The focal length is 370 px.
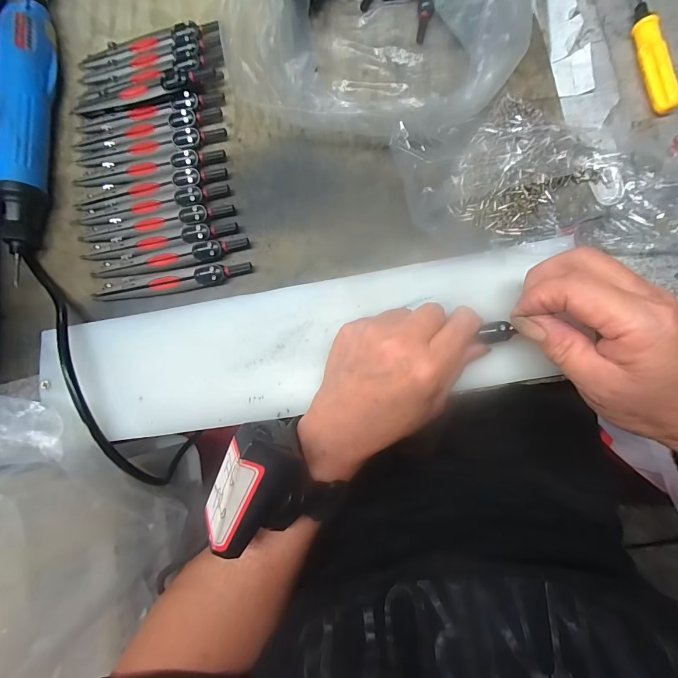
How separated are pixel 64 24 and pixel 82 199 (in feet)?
0.56

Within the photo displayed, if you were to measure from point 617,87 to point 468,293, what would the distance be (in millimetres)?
193

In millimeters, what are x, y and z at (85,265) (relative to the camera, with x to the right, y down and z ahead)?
(-206, -60, 301)

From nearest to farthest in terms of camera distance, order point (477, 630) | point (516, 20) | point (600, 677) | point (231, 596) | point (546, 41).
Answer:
point (600, 677) → point (477, 630) → point (231, 596) → point (516, 20) → point (546, 41)

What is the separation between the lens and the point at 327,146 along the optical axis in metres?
0.29

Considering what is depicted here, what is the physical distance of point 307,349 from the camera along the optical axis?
0.27 metres

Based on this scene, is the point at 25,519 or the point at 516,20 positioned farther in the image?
the point at 516,20

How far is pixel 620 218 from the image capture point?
0.26 meters

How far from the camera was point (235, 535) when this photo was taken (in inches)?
7.53

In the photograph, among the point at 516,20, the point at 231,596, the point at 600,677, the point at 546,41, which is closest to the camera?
the point at 600,677

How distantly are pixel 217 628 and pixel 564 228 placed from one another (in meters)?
0.34

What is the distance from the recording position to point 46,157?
1.007 feet

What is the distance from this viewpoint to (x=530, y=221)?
266mm

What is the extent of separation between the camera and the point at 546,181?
0.26 meters

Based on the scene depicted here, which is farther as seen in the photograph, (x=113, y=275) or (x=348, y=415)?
(x=113, y=275)

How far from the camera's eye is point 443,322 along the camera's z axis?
0.22m

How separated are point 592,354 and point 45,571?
35.0 cm

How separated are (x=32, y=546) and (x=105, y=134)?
30.8cm

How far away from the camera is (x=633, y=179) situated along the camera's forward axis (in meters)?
0.26

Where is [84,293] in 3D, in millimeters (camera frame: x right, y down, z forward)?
(-205, -37, 298)

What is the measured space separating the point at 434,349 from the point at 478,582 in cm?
12.3

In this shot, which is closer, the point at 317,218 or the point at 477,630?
the point at 477,630

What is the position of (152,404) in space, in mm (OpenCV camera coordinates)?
(-141, 50, 279)
